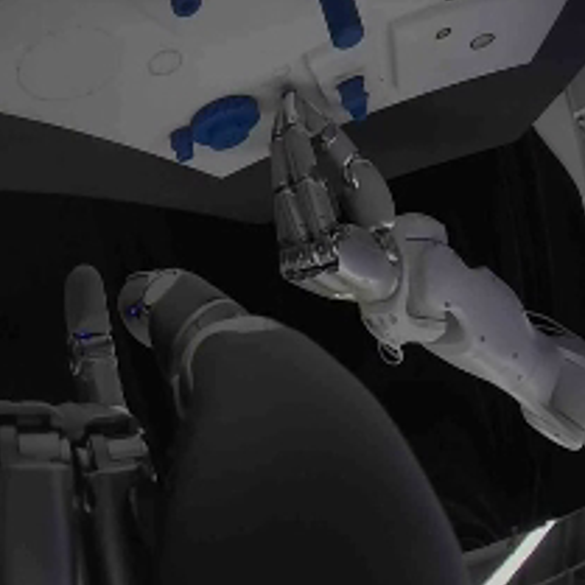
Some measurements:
The point at <236, 180> is how far from the camera in millimetres? Digits only.
=> 522
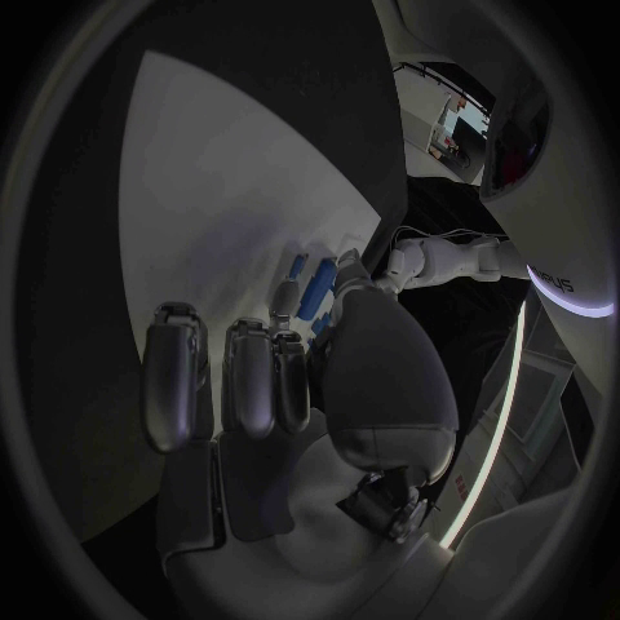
The point at <275, 150> is how far from the camera in millimetres? Digits only.
=> 82
